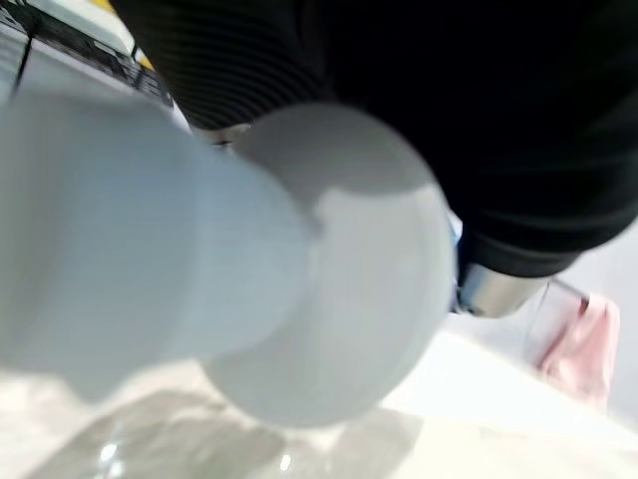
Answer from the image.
Compute the depth of pixel (x=117, y=424) in camera coordinates.
A. 29.2 centimeters
B. 13.8 centimeters
C. 6.5 centimeters
Answer: B
What's the depth to pixel (x=509, y=249)?
A. 10.0 centimeters
B. 6.5 centimeters
Answer: B
What's the depth to pixel (x=449, y=295)?
A. 13.1 centimeters
B. 8.4 centimeters
C. 3.5 centimeters
D. 5.4 centimeters
Answer: D
Please give distance of pixel (x=310, y=457) from pixel (x=449, y=295).
A. 30.0 centimeters
B. 45.5 centimeters
C. 13.1 centimeters
D. 19.8 centimeters
Answer: C
